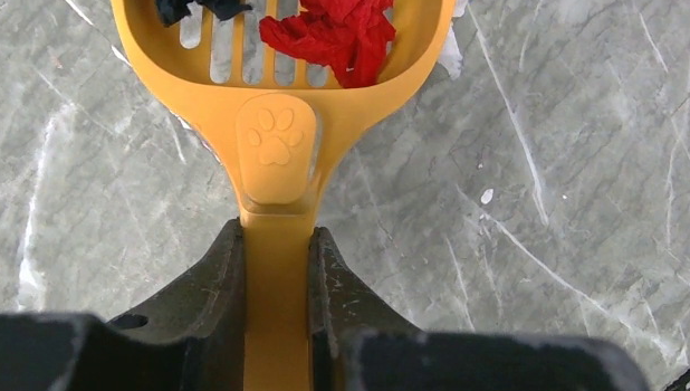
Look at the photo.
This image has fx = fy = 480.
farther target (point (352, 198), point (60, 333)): point (352, 198)
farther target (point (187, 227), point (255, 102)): point (187, 227)
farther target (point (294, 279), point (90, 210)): point (90, 210)
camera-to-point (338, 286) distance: 9.8 cm
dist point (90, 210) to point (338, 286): 18.6 cm
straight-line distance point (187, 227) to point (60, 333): 21.2 cm
